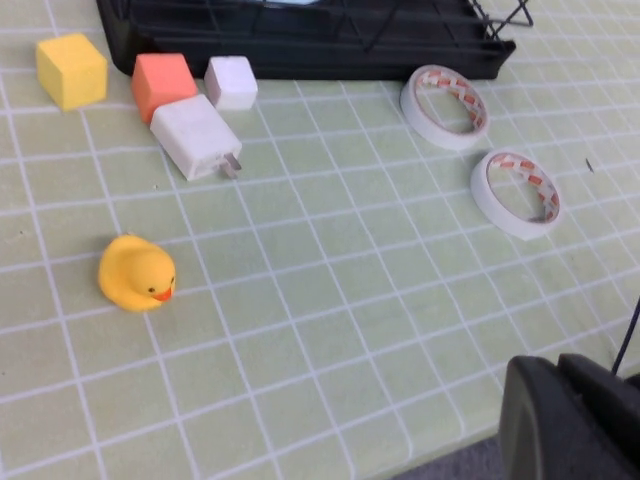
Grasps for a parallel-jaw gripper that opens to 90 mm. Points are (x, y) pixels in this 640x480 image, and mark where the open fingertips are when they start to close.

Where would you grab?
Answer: [[530, 214], [556, 240]]

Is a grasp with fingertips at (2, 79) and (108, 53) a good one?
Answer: Yes

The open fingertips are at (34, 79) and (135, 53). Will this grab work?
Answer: No

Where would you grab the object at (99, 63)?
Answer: [[25, 45], [116, 116]]

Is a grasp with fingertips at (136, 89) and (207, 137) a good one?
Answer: No

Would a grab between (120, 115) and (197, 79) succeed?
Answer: Yes

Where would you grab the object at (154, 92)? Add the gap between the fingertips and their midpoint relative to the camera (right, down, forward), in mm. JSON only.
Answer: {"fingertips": [[115, 105], [211, 98]], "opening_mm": 77, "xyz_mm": [-117, -114, 471]}

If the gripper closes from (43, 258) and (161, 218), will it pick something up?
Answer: No

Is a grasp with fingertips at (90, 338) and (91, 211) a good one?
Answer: No

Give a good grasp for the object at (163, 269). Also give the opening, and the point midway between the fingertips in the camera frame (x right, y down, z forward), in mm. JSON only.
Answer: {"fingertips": [[102, 240], [174, 313]], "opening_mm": 66, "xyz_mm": [-114, 18, 388]}

